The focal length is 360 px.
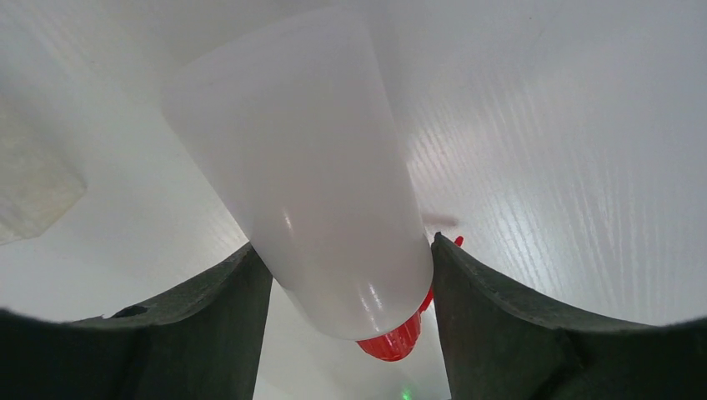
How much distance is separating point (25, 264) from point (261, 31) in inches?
7.71

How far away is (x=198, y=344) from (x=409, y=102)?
0.400 ft

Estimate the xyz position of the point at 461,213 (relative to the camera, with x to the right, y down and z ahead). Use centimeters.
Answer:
(5.6, 0.7, 19.1)

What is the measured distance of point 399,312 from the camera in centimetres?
13.1

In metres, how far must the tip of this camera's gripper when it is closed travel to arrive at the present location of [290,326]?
0.122

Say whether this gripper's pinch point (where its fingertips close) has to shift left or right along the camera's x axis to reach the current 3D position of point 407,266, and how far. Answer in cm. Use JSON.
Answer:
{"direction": "right", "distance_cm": 2.0}

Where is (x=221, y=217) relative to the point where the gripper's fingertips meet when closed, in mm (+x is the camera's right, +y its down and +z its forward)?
(-69, -8, 38)

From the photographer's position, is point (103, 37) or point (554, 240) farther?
point (554, 240)

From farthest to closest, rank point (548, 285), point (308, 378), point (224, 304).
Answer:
point (308, 378) → point (548, 285) → point (224, 304)

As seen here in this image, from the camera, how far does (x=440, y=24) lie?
0.452 ft

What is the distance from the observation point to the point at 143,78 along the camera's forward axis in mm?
146

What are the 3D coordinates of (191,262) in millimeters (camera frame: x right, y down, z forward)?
(-95, 36, 206)

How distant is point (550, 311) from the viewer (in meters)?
0.073

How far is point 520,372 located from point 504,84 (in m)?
0.121

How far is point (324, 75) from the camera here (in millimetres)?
130

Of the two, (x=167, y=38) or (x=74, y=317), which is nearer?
(x=167, y=38)

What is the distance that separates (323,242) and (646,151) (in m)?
0.166

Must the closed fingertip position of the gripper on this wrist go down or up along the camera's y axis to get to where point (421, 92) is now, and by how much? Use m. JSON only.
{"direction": "up", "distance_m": 0.063}

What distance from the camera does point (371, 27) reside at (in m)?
0.138

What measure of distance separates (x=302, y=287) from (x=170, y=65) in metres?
0.103

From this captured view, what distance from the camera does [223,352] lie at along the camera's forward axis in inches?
3.46

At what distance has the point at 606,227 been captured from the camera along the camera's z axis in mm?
199

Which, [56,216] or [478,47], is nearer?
[478,47]

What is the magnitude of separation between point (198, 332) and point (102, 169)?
13.7 centimetres

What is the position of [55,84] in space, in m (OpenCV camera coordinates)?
(-0.124, -0.047, 0.146)

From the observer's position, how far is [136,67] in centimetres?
14.3

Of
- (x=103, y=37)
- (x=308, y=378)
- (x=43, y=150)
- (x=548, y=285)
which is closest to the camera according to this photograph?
(x=103, y=37)
